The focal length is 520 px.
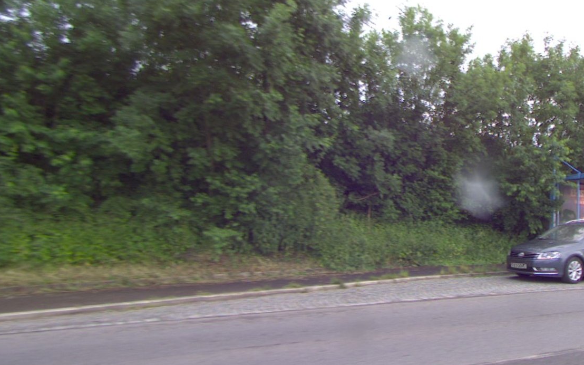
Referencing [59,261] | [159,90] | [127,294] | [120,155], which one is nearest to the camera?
[127,294]

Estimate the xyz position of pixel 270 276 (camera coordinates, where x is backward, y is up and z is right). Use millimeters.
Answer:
(-11302, -1947, -448)

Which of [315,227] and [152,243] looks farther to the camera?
[315,227]

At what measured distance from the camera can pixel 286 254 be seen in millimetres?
13577

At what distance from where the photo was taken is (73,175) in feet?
38.4

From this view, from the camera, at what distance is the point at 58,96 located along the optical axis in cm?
1254

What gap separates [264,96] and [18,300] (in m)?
5.99

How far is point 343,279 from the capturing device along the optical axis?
1089 centimetres

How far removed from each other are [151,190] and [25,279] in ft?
11.5

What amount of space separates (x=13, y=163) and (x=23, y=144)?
632mm

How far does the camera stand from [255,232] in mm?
13262

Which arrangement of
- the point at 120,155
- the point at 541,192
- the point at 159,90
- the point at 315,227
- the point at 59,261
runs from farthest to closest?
the point at 541,192 → the point at 315,227 → the point at 120,155 → the point at 159,90 → the point at 59,261

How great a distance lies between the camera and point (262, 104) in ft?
40.5

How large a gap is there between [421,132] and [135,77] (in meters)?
8.16

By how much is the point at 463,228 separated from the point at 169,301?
11311mm

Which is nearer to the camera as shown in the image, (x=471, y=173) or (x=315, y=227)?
(x=315, y=227)

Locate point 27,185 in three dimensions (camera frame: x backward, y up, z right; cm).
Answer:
(-1140, -9, -524)

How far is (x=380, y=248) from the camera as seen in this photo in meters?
14.2

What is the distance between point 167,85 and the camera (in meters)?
13.9

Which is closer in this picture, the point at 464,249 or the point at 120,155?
the point at 120,155

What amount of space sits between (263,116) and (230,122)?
193 centimetres

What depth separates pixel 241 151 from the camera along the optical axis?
1348 cm

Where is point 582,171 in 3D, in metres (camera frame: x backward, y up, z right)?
(-15.52, 0.38, 9.28)
